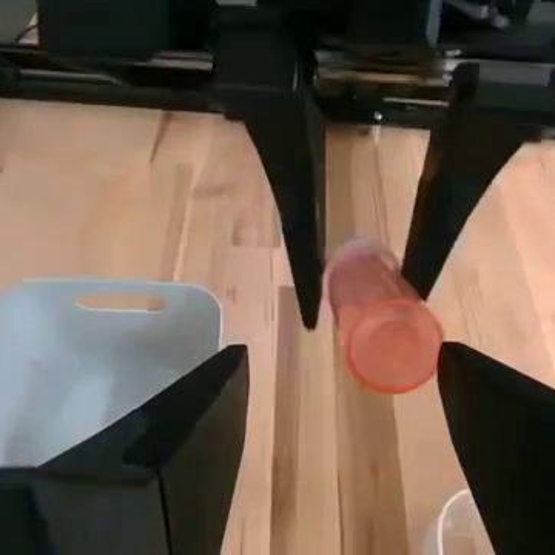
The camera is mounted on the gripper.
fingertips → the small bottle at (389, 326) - 1.1 centimetres
